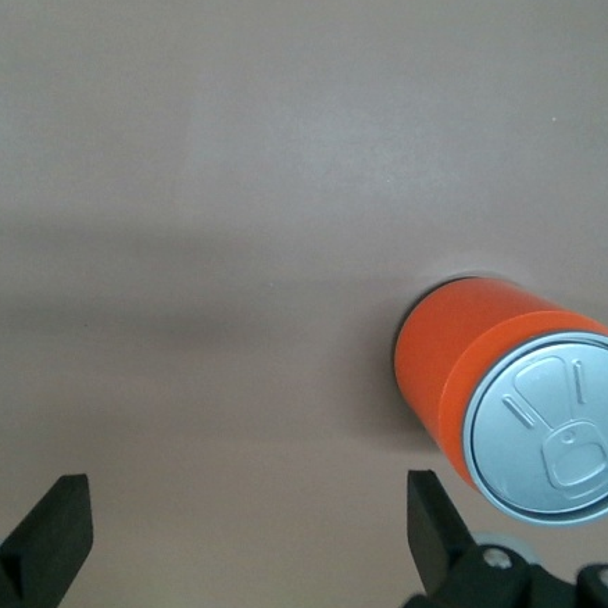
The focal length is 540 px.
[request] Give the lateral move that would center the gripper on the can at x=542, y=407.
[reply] Right by 21.2 centimeters
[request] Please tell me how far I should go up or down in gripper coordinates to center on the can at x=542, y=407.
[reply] Down by 6.5 centimeters
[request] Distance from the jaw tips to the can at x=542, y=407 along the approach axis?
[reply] About 24.2 centimeters
